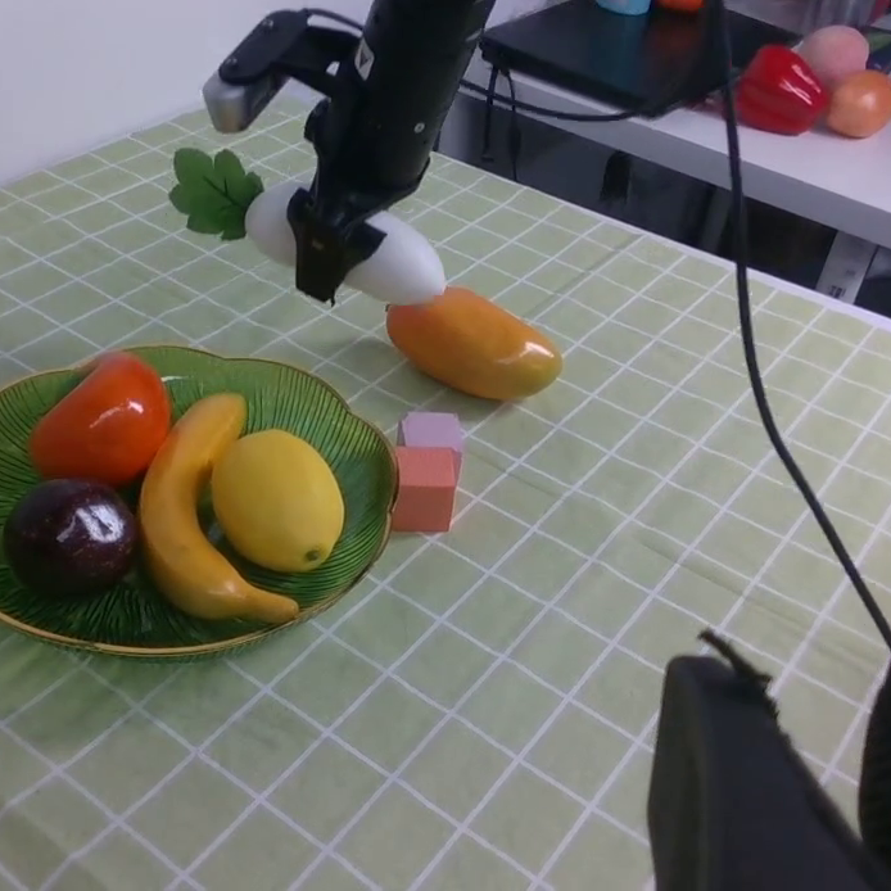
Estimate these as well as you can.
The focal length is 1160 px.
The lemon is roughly 6.4 cm across.
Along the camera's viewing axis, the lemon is 58.9 cm out.
